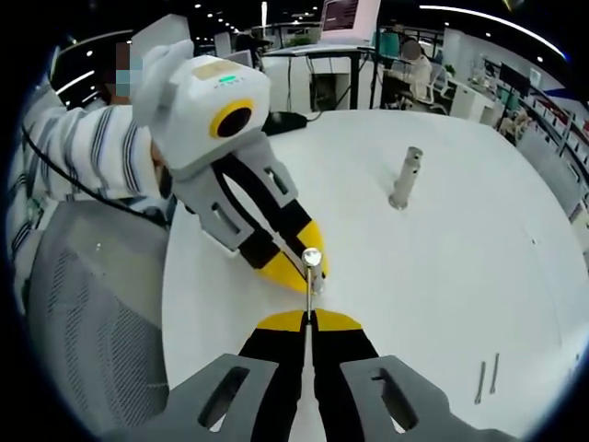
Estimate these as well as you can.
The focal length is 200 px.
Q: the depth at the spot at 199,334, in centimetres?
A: 14.6 centimetres
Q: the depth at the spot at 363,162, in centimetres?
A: 28.4 centimetres
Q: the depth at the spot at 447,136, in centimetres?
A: 36.0 centimetres
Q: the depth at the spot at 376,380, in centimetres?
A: 4.3 centimetres
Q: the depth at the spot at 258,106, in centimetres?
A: 9.2 centimetres
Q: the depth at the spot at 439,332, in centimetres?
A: 13.2 centimetres
